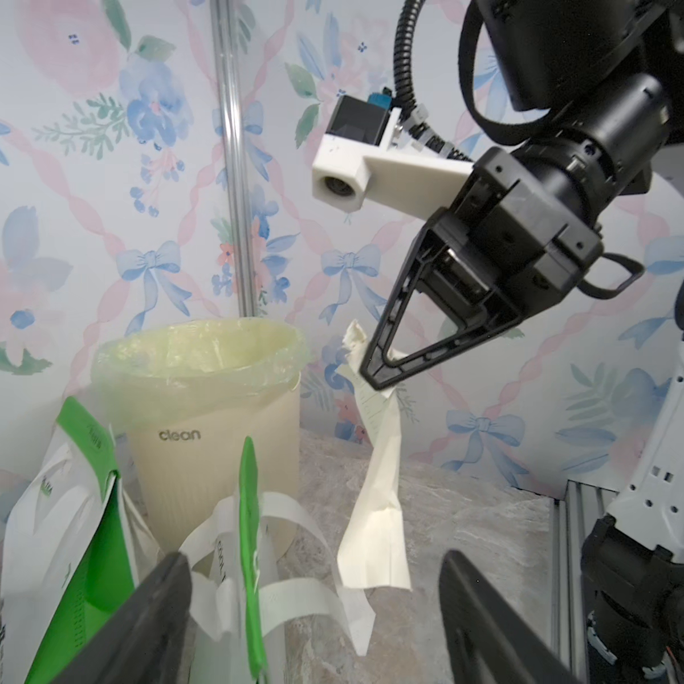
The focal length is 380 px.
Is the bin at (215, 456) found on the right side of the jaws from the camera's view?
No
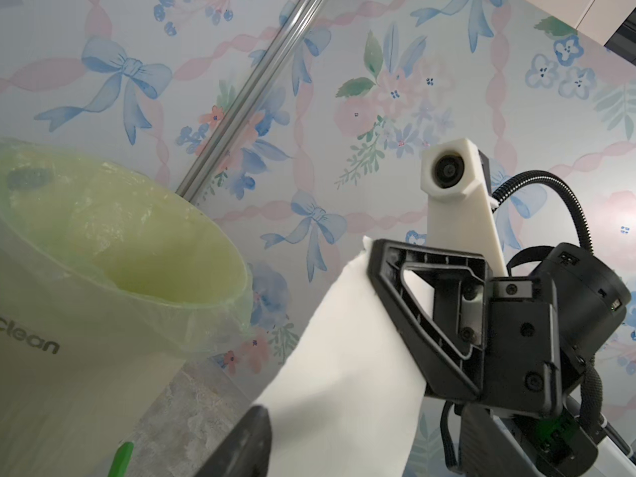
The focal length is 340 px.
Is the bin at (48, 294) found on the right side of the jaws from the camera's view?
No
